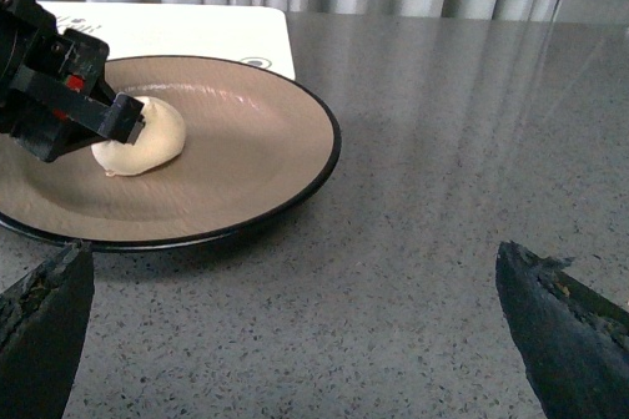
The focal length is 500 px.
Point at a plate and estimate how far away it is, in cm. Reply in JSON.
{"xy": [256, 152], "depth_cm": 32.2}
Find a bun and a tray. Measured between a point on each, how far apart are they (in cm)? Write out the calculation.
Bun: at (145, 137), depth ~ 28.5 cm
Tray: at (182, 26), depth ~ 61.0 cm
Offset across the image ~ 14.2 cm
Depth offset = 61.0 - 28.5 = 32.5 cm
Total distance = sqrt(offset across the image**2 + depth offset**2) = sqrt(14.2**2 + 32.5**2) = 35.5 cm
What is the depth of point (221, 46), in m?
0.554
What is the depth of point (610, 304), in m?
0.079
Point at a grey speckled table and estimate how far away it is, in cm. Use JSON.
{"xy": [443, 152], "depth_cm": 37.8}
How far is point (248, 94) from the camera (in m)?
0.366
